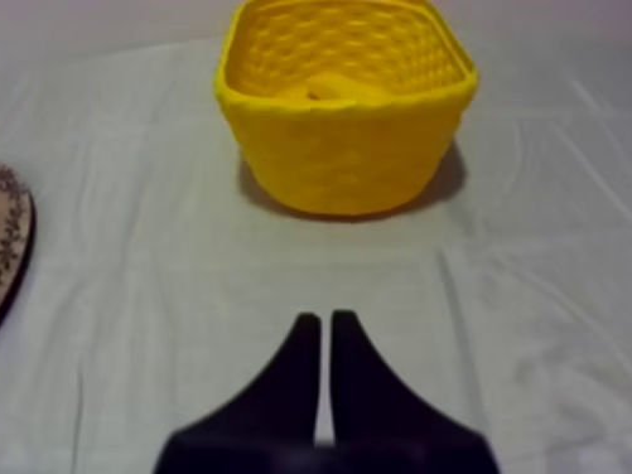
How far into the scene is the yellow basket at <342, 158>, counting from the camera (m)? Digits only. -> 0.311
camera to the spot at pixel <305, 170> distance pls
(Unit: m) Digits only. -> 0.323
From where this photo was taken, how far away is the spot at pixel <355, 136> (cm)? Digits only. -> 29.6
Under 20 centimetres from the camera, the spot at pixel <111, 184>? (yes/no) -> no
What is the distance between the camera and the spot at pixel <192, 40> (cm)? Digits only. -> 59.3
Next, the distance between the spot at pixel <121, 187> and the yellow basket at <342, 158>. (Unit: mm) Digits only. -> 207
